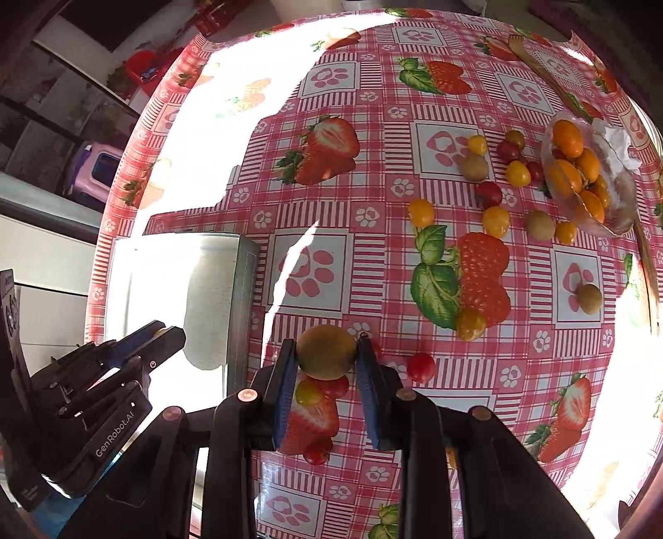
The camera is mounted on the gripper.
Depth estimate for the brown kiwi near x=326, y=352, please.
(A) 17.2cm
(B) 11.0cm
(B) 11.0cm
Taking depth into account, what's the distance between the brown kiwi near x=326, y=352 and the surface at x=523, y=256?
(A) 9.9cm
(B) 17.8cm
(C) 5.5cm
(B) 17.8cm
Find the depth of the surface at x=354, y=123.
(A) 4.2cm
(B) 12.6cm
(C) 21.9cm
(D) 7.3cm
(C) 21.9cm
Measure the straight-line distance from the surface at x=268, y=336 to the surface at x=458, y=108.
(A) 29.5cm
(B) 19.8cm
(A) 29.5cm
Tell me how far into the scene the surface at x=171, y=320 sits, measured from the camera.
(A) 23.7cm
(B) 51.9cm
(C) 113.5cm
(D) 248.5cm
(A) 23.7cm
Is the surface at x=458, y=108 in excess of 10cm from the lens?
(A) Yes
(B) No
(A) Yes
